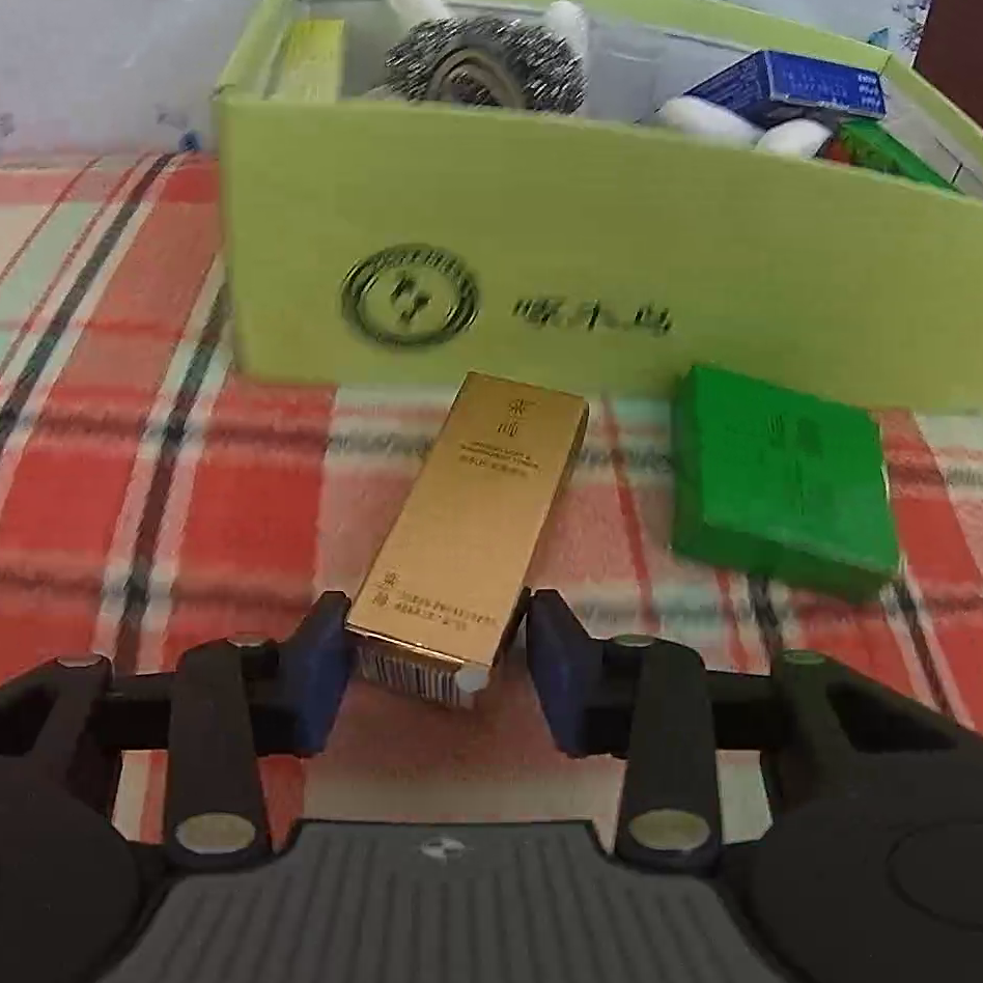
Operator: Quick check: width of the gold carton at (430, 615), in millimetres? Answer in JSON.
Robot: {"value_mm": 27}
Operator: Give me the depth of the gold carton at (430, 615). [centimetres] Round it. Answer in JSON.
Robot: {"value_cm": 14}
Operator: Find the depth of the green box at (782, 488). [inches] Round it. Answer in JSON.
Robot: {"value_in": 7}
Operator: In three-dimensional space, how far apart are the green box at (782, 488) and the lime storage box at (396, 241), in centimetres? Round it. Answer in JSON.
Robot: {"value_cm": 12}
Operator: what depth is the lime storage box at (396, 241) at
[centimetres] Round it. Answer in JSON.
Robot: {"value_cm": 18}
